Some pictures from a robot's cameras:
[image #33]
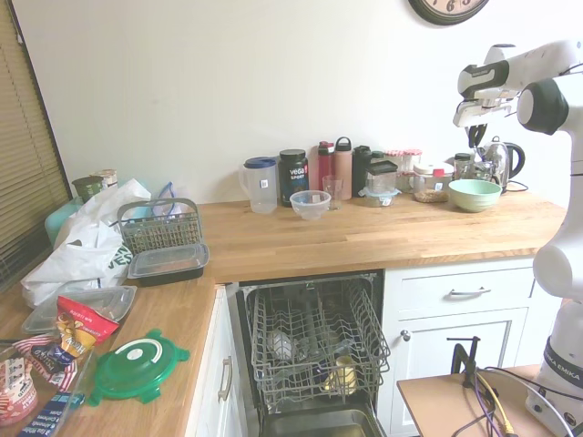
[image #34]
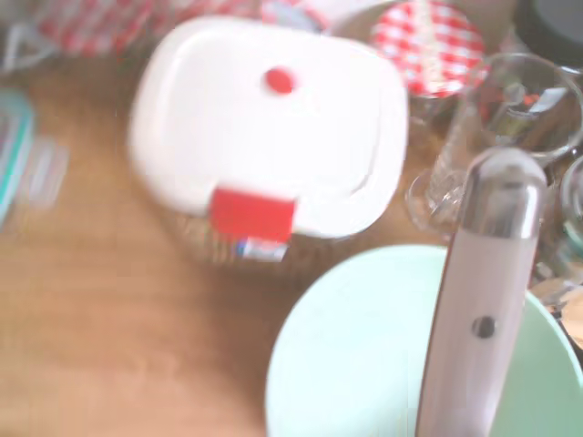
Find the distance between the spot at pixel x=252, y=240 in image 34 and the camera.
The spot at pixel x=252, y=240 in image 34 sits about 320 millimetres away.
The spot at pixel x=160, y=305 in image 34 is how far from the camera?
Depth: 423 millimetres.
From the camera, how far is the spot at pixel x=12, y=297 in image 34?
412 millimetres.
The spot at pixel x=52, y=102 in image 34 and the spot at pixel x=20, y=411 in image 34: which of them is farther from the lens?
The spot at pixel x=52, y=102 in image 34 is farther.
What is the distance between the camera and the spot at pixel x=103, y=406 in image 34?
392 millimetres from the camera.
